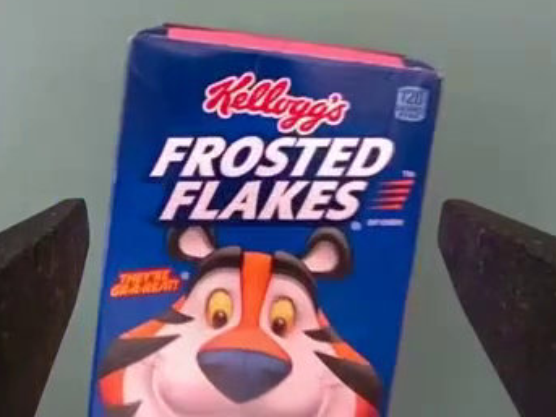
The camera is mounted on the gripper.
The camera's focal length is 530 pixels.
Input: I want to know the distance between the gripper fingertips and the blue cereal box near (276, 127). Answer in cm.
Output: The gap is 2.0 cm.
